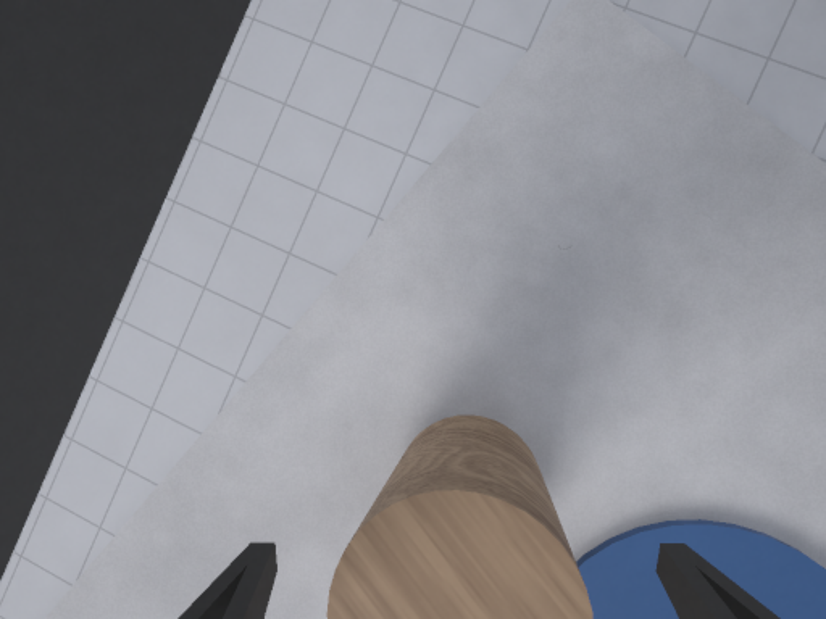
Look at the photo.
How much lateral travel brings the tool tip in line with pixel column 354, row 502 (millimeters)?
29 millimeters to the left

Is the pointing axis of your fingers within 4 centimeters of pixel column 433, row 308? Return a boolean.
true

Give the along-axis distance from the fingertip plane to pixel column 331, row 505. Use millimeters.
65 millimeters

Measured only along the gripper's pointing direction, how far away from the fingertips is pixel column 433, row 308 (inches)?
3.2 inches

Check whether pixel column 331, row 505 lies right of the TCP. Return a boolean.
false

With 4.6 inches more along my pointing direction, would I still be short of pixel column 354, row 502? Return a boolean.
false

